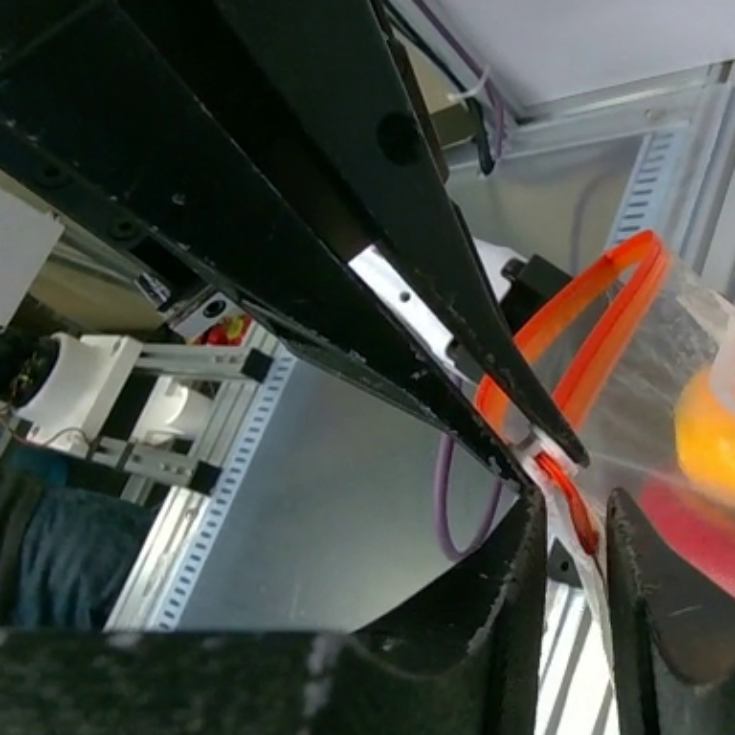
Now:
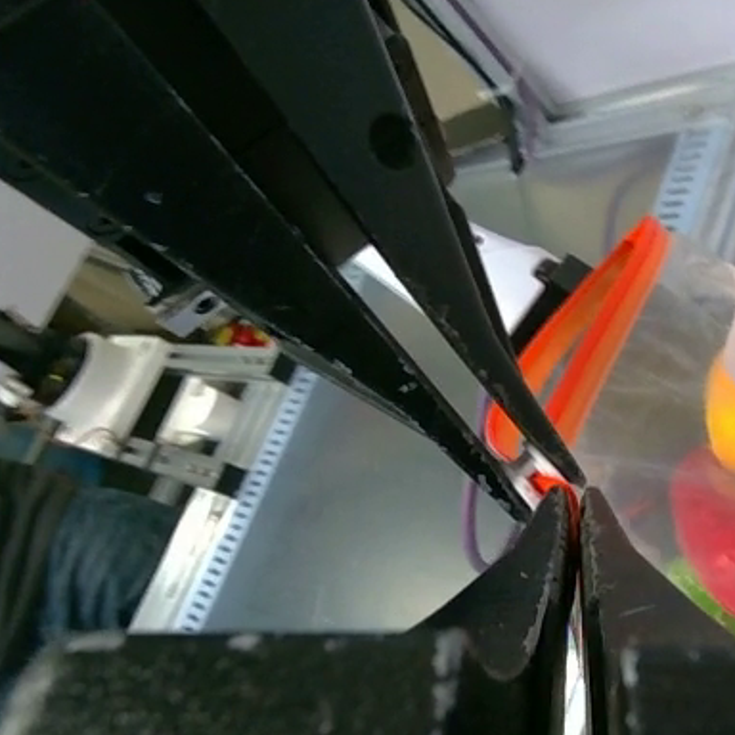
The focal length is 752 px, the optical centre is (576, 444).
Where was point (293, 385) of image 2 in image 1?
[267, 383]
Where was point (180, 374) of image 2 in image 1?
[153, 373]
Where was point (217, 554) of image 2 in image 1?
[192, 551]
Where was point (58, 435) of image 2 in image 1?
[28, 436]
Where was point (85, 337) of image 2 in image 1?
[57, 338]
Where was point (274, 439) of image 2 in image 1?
[248, 436]
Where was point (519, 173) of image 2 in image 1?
[489, 173]
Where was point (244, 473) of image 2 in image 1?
[218, 471]
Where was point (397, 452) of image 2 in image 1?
[370, 448]
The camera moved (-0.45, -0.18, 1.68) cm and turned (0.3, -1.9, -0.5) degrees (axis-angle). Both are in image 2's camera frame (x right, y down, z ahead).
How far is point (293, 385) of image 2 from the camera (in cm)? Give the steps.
Match in image 1: (267, 383)
Lens distortion: small
Corrected for the turn = (267, 383) rotated by (-0.3, 1.9, 0.5) degrees = (296, 385)
Disparity in x = 296 - 293 = 3 px, too small to triangulate
Depth ≈ 72.3 cm
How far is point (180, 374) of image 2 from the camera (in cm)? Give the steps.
Match in image 1: (153, 373)
Lens distortion: small
Corrected for the turn = (153, 373) rotated by (-0.3, 1.9, 0.5) degrees = (186, 375)
Disparity in x = 186 - 180 = 6 px, too small to triangulate
Depth ≈ 85.6 cm
